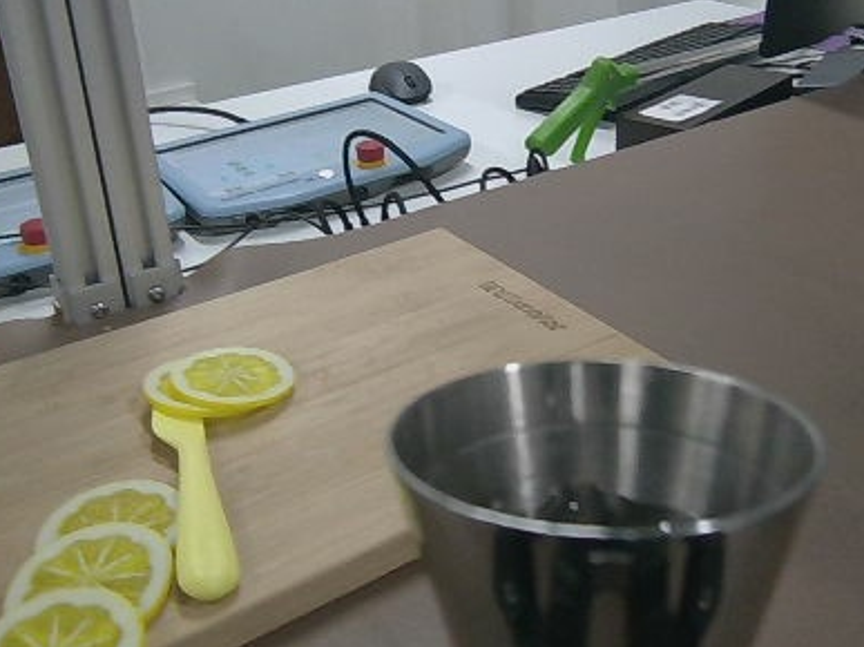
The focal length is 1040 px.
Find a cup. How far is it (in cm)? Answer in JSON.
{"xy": [603, 507], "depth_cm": 12.1}
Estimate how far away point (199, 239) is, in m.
0.946
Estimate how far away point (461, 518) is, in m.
0.100
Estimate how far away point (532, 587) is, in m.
0.098
